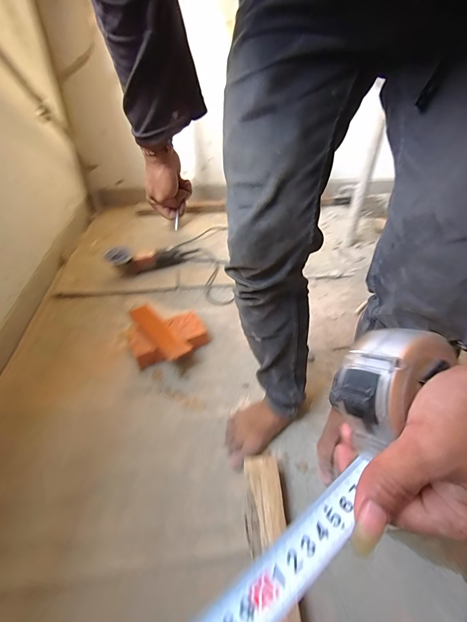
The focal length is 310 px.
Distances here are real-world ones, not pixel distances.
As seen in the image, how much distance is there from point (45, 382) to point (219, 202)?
48.59 inches

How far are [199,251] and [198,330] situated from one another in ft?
1.61

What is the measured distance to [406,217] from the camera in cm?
27.4

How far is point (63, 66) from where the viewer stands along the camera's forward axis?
1.21 metres

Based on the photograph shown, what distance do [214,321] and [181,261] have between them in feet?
1.17

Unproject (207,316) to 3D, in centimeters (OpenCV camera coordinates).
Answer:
(-8.0, 1.5, 96.1)

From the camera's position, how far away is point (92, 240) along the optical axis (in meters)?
1.30

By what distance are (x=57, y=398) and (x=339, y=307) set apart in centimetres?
82.2

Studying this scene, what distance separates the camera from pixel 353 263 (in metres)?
1.22

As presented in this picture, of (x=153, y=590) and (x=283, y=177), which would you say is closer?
(x=283, y=177)

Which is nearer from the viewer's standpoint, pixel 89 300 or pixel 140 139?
pixel 140 139

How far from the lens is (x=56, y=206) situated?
115.8 centimetres

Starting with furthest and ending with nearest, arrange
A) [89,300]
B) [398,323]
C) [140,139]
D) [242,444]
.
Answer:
[89,300] → [242,444] → [140,139] → [398,323]

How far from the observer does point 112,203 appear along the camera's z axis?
1.64m

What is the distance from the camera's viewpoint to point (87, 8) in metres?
1.11

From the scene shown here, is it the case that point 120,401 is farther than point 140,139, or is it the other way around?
point 120,401

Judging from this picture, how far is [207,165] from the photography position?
159.2 cm

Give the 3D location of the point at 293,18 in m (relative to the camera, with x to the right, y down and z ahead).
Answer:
(0.059, -0.284, 0.303)

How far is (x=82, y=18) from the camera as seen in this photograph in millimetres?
1110

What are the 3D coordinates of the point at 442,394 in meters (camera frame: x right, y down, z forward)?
(0.096, 0.038, 0.143)

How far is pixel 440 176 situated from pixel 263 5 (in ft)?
0.79

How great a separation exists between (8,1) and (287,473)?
5.032ft

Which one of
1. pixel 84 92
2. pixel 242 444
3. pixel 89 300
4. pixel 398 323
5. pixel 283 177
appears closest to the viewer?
pixel 398 323
